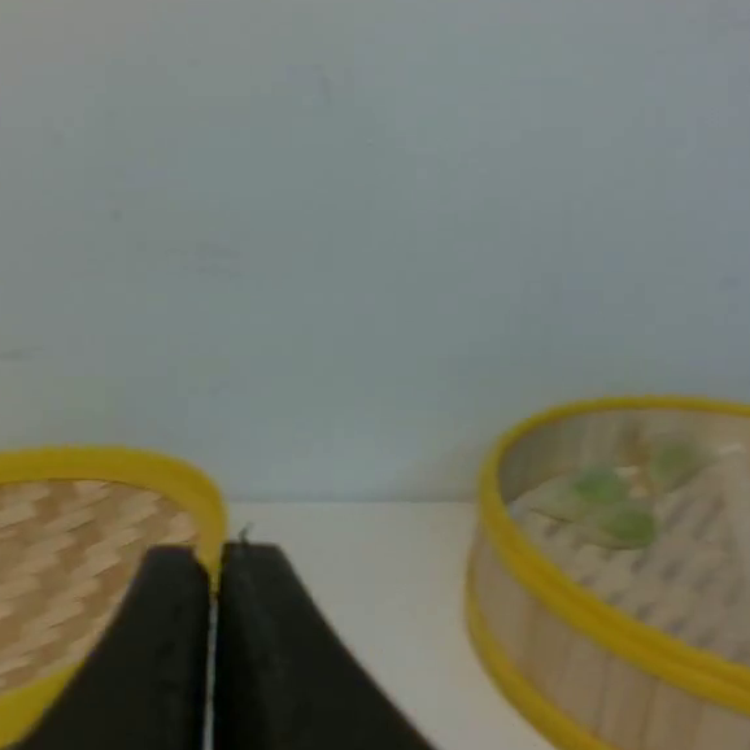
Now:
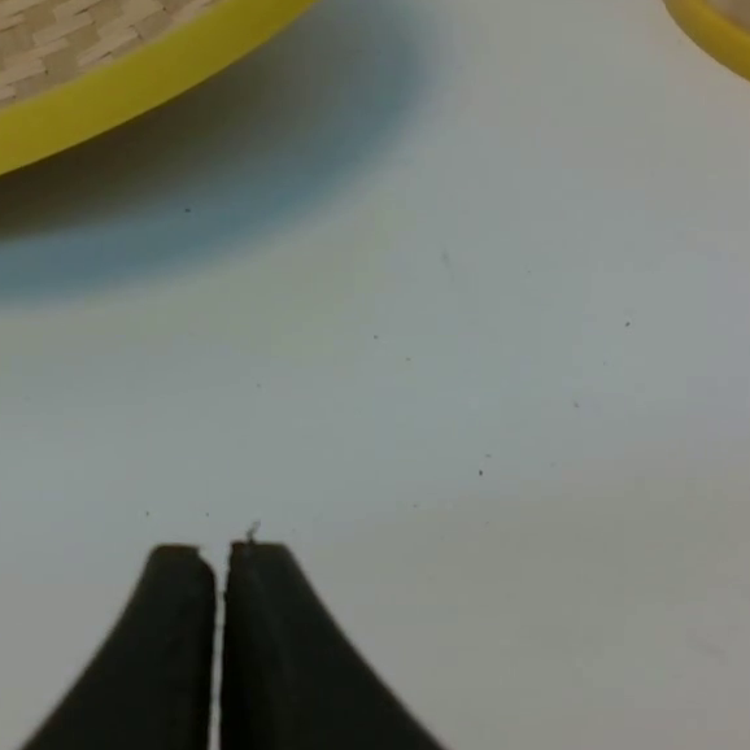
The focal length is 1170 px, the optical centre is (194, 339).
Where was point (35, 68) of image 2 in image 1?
out of view
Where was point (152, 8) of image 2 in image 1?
[31, 585]
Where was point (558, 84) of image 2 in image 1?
hidden
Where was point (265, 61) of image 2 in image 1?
hidden
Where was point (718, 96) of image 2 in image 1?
[509, 743]
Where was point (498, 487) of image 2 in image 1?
out of view
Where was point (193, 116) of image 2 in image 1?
hidden
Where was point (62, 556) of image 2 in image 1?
out of view
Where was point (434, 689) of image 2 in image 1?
out of view
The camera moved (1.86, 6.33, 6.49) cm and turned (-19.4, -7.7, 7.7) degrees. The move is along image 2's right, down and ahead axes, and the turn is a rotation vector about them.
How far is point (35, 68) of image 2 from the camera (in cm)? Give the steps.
Same point in image 1: out of view, so can't triangulate
Depth ≈ 46.0 cm
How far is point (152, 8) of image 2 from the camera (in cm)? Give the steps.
Same point in image 1: (31, 585)
Lens distortion: small
With the camera's turn undone = (31, 585) rotated by (19.4, 7.7, -7.7) degrees = (199, 193)
Parallax in y = 193 - 8 = 185 px
Pixels from centre = 193 - 339 = -146 px
Depth = (focal length * move down - pixels from centre * move ahead) / parallax = (1170 * 6.33 - (-146) * 6.49) / 185 = (7406.1 - (-947.54)) / 185 = 8353.64 / 185 = 45.2 cm
